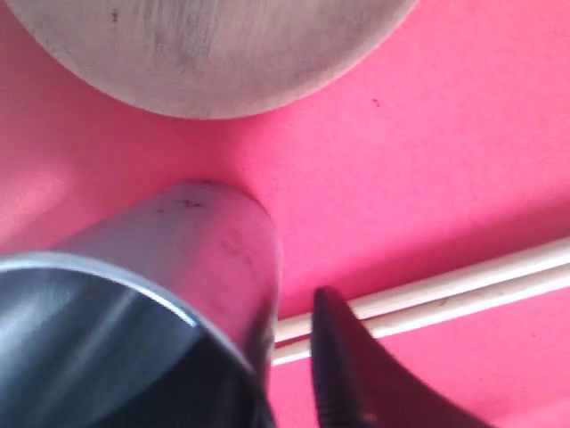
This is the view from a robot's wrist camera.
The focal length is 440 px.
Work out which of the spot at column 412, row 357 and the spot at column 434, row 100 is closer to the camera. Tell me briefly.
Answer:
Pretty sure it's the spot at column 434, row 100.
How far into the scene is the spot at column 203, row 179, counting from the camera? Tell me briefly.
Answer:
Roughly 15.6 centimeters.
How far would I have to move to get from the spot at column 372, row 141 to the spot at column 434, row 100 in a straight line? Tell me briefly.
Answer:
That's roughly 2.1 centimeters.
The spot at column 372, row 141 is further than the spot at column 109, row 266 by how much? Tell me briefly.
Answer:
Roughly 5.3 centimeters.
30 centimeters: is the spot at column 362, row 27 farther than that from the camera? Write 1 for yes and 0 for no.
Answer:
0
